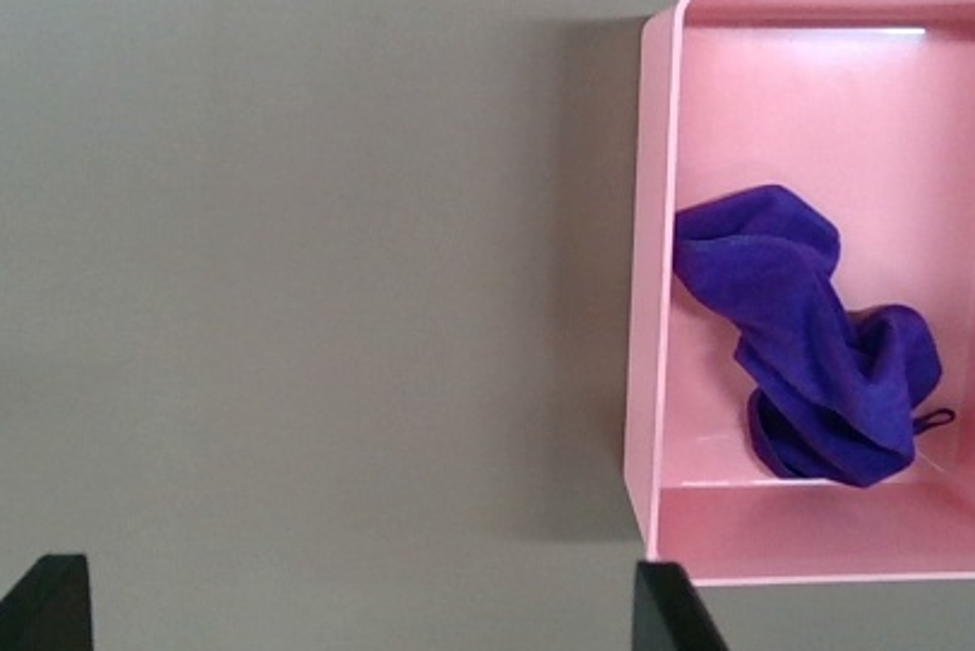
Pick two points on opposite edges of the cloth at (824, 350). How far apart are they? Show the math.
True size ≈ 19.4 cm
Opposite edges: (752, 189), (881, 479)
Size in the image = √((881 − 752)² + (479 − 189)²) = 317 px
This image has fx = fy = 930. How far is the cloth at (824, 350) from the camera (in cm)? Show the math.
Distance = focal length × true size ÷ size in the image = 930 × 19.4 ÷ 317 = 56.9 cm
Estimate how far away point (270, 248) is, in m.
0.567
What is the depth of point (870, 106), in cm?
56.1
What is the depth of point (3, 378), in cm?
57.9
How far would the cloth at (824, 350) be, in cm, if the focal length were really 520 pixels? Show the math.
Distance = focal length × true size ÷ size in the image = 520 × 19.4 ÷ 317 = 31.8 cm
